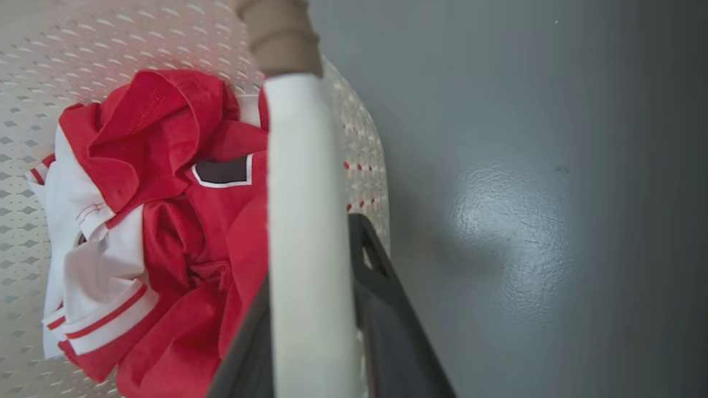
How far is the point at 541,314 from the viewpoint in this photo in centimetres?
19.0

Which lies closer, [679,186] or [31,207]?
[679,186]

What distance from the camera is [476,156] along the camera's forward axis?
0.636 feet

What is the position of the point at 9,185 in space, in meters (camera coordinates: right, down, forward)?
(-0.225, -0.009, 0.203)

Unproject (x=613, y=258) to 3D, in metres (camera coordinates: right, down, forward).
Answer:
(0.123, 0.028, 0.179)

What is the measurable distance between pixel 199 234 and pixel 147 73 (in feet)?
0.294

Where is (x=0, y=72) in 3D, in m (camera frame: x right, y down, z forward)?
(-0.192, -0.069, 0.167)

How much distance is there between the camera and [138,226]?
0.178 metres

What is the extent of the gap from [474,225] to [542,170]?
4.2cm

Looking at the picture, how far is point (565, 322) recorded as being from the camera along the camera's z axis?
0.187 m

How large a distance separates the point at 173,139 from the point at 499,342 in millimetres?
209

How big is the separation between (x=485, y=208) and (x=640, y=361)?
100 mm

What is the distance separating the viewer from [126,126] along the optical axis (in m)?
0.182

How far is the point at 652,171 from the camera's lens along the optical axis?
6.80 inches

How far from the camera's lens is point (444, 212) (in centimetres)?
20.1

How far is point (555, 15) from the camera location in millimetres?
180

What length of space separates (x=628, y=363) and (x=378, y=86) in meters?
0.187

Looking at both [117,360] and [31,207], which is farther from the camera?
[31,207]

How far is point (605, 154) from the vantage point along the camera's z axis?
0.178 m

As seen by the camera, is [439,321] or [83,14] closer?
[83,14]

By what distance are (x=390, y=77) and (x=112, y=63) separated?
156 mm
